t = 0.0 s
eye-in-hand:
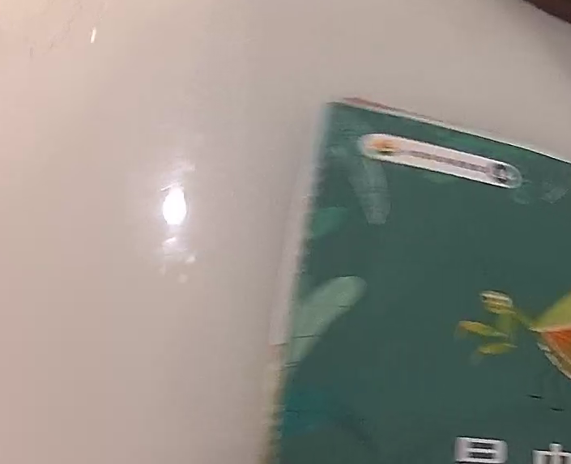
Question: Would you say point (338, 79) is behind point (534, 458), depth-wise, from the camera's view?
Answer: yep

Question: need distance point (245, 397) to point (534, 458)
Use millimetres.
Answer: 88 millimetres

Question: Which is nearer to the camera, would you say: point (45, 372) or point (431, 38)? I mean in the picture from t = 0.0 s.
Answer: point (45, 372)

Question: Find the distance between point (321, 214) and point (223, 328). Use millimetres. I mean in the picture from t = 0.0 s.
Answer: 47 millimetres

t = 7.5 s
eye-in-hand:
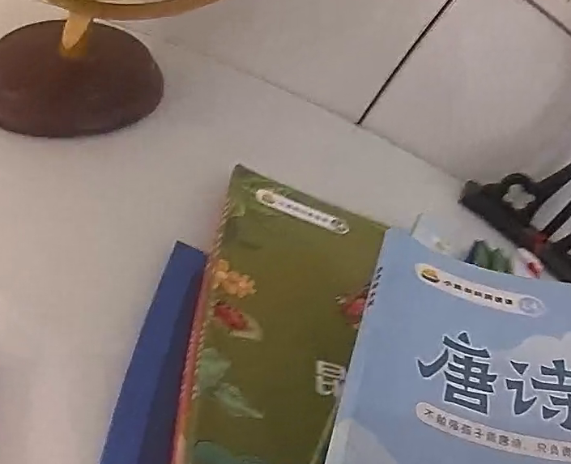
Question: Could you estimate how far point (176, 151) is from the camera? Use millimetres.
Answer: 292 millimetres

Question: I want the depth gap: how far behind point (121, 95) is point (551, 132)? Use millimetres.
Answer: 112 millimetres

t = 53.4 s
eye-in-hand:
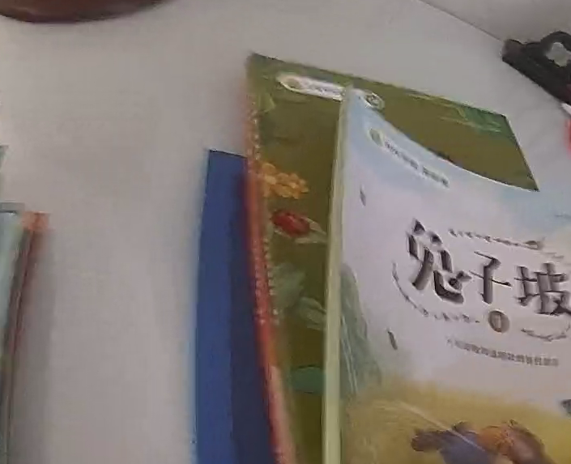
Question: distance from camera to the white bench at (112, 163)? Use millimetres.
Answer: 202 millimetres

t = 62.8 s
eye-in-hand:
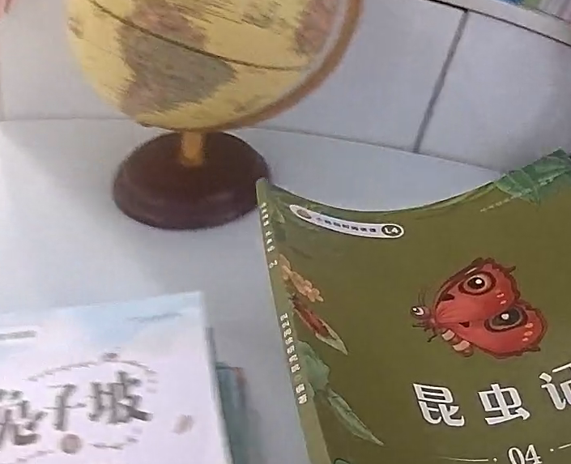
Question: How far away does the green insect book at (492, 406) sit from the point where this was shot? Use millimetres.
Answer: 146 millimetres

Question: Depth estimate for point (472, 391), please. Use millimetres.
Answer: 150 millimetres

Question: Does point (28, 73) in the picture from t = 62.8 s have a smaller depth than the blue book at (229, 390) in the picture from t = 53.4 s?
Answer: nope

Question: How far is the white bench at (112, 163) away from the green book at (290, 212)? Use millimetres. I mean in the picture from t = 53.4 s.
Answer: 80 millimetres

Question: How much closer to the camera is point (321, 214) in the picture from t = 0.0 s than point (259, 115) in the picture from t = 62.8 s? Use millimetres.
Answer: 215 millimetres

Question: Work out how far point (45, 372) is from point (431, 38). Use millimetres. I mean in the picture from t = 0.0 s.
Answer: 225 millimetres

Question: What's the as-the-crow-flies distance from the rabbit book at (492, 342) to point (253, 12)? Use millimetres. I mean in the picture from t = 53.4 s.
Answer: 244 millimetres

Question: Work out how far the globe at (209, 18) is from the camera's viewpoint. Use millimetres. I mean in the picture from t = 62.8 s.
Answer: 260 millimetres

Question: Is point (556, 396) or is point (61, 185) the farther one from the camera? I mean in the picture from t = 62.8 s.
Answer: point (61, 185)

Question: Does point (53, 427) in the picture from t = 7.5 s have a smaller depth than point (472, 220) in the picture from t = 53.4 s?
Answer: yep

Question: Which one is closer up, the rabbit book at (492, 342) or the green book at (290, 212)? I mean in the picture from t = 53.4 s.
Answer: the rabbit book

